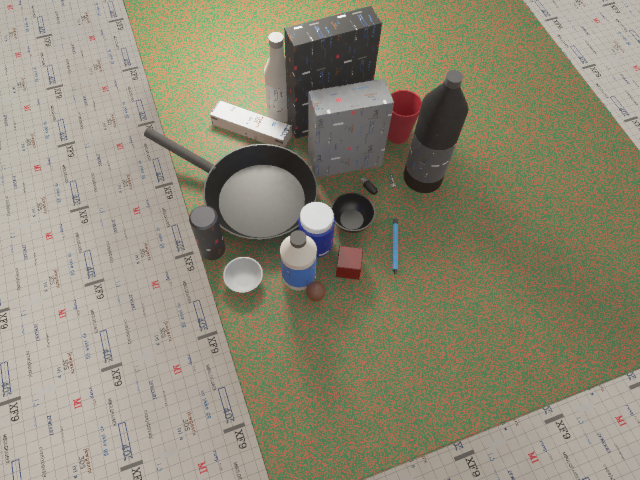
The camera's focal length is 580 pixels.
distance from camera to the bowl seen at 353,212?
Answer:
The depth is 1.24 m.
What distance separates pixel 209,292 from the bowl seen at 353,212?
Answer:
Around 1.07 m, point to point.
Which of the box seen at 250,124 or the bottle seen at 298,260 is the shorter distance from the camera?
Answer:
The bottle is closest.
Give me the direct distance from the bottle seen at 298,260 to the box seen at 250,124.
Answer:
Approximately 0.41 m.
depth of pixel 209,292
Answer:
I'd say 2.16 m.
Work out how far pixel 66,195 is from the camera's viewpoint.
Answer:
Pixel 66,195 sits about 2.35 m away.
